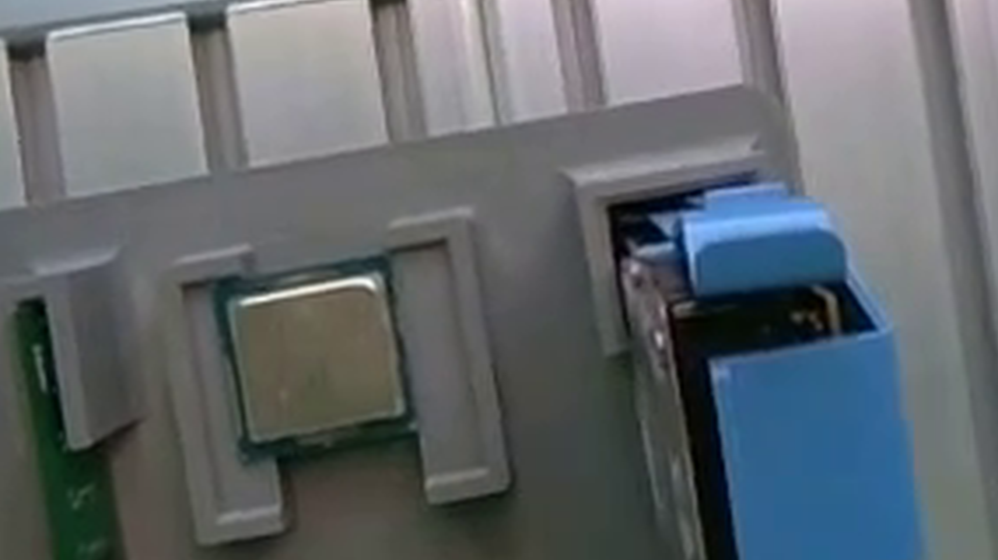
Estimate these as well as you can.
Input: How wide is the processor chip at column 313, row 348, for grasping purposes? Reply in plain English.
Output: roughly 1.3 inches
